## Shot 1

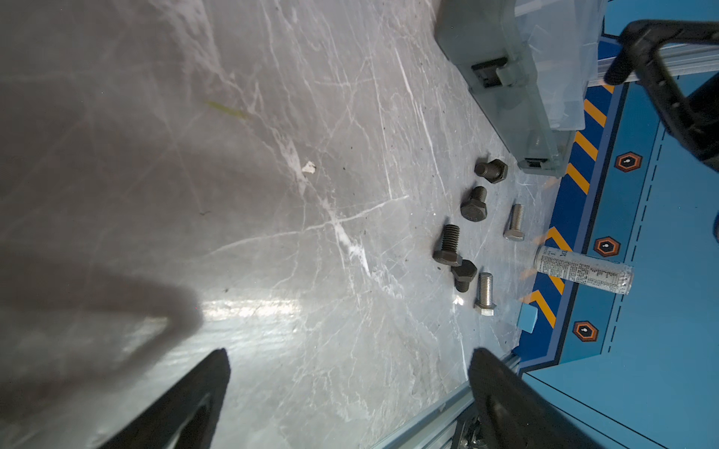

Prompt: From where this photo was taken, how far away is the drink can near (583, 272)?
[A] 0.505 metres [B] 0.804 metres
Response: [A] 0.505 metres

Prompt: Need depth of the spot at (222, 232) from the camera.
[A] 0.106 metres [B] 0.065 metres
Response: [A] 0.106 metres

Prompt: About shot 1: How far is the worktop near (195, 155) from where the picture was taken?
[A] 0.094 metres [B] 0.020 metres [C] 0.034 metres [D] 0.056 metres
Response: [A] 0.094 metres

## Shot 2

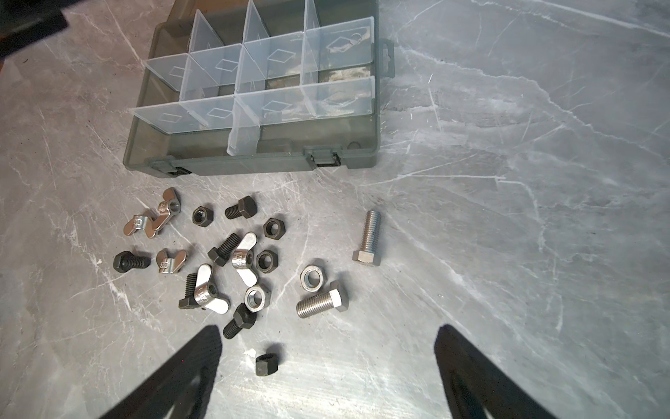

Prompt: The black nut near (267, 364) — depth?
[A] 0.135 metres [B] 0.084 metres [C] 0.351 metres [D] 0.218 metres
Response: [D] 0.218 metres

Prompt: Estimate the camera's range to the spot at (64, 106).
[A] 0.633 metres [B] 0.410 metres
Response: [B] 0.410 metres

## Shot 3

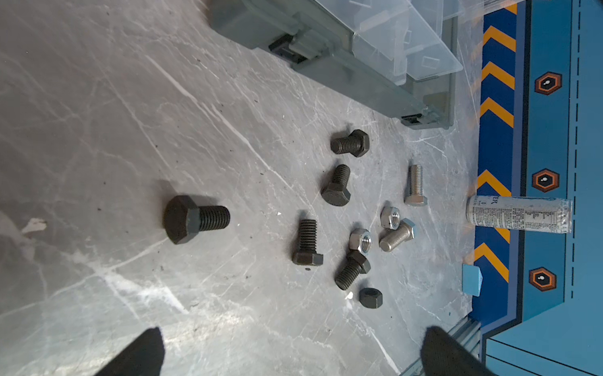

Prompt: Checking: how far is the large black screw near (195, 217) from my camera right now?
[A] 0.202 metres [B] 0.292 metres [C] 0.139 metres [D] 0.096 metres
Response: [C] 0.139 metres

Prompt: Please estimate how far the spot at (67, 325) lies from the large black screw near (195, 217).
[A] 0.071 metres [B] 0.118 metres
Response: [A] 0.071 metres

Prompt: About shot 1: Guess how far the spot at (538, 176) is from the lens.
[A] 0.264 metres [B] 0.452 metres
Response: [B] 0.452 metres

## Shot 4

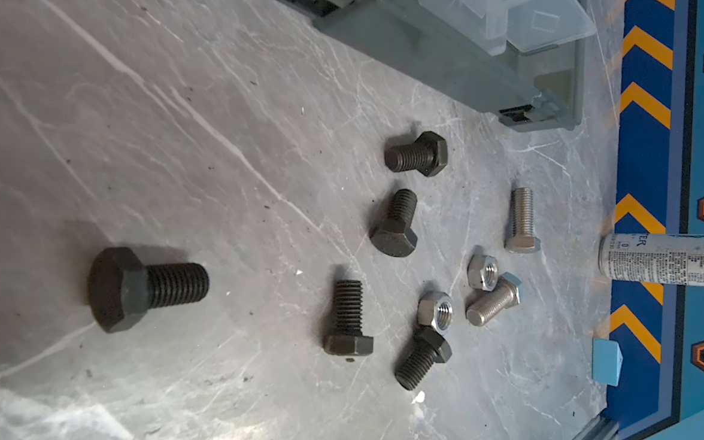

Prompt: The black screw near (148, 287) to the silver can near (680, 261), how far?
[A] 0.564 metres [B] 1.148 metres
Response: [A] 0.564 metres

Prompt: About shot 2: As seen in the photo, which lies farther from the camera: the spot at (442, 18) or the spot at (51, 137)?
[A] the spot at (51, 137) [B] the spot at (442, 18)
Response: [A] the spot at (51, 137)

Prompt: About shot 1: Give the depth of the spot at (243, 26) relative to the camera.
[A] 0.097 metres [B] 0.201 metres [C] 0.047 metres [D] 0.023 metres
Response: [A] 0.097 metres

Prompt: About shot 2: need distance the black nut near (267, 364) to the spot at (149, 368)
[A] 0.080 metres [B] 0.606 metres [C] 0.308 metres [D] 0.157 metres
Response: [D] 0.157 metres

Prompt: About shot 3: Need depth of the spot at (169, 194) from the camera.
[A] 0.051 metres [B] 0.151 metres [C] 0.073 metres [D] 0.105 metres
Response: [B] 0.151 metres

